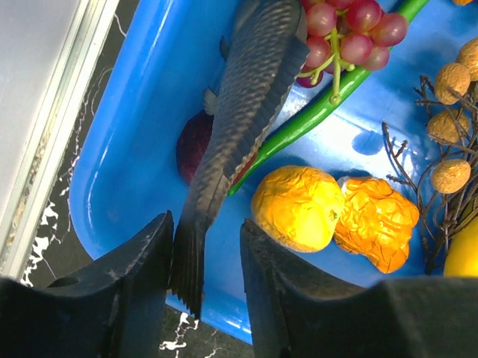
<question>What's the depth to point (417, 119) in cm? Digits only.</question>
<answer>24.9</answer>
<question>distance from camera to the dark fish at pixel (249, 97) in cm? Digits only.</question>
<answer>12.9</answer>
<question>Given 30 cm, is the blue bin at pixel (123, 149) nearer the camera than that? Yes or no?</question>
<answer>yes</answer>
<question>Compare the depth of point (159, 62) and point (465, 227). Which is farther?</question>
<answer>point (465, 227)</answer>
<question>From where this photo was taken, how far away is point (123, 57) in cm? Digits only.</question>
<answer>12.7</answer>
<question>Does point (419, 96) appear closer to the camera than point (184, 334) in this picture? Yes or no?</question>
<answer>yes</answer>
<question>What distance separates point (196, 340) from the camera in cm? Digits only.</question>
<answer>31.2</answer>
